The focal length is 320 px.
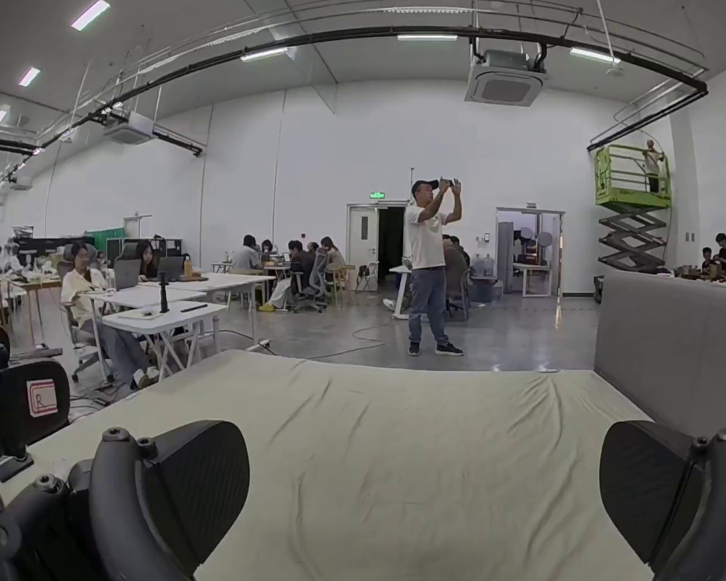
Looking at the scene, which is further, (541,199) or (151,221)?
(151,221)

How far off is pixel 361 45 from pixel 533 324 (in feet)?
20.467

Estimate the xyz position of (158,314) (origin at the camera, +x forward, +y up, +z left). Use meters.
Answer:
(1.412, -0.132, 1.042)

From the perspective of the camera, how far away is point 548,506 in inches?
20.95

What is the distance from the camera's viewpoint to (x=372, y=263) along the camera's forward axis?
288.44 inches

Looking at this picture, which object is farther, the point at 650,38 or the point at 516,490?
the point at 650,38

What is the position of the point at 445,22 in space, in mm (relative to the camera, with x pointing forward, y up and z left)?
(3979, 4594, -1178)

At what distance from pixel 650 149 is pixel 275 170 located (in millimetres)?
8945

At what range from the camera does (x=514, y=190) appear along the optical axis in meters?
6.411

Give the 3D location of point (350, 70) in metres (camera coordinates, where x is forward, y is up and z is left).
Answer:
(6.300, 5.122, 0.511)

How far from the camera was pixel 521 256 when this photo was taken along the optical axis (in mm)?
6771

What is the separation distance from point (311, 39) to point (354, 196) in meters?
4.283

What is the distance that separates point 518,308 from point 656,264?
10.860ft

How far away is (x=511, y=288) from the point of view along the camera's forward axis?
6972 mm

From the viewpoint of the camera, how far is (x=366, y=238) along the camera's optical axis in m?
7.401

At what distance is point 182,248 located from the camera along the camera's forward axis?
855.0cm

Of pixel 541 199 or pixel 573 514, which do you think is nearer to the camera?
pixel 573 514

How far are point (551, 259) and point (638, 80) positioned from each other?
4.940m

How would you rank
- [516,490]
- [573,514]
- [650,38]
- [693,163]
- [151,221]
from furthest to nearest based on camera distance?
[151,221]
[693,163]
[650,38]
[516,490]
[573,514]

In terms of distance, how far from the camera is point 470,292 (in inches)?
234.03

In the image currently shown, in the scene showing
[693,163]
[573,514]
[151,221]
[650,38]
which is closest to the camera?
[573,514]

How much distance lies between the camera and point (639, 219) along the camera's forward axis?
4.859 metres

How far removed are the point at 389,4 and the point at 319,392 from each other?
17.620 ft
